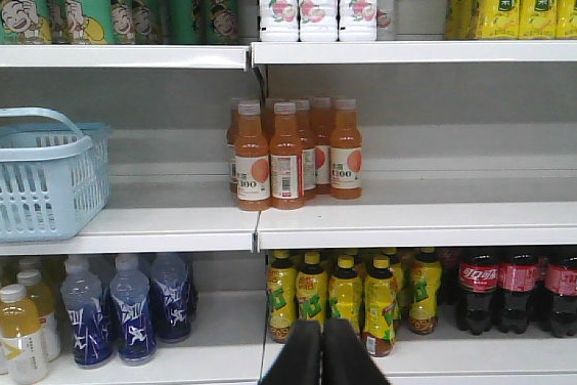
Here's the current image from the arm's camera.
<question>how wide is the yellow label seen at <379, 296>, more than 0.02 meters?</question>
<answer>yep</answer>
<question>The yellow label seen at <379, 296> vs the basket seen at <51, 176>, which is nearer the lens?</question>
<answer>the basket</answer>
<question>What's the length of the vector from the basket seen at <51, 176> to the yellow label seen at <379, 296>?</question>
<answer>0.601 meters</answer>
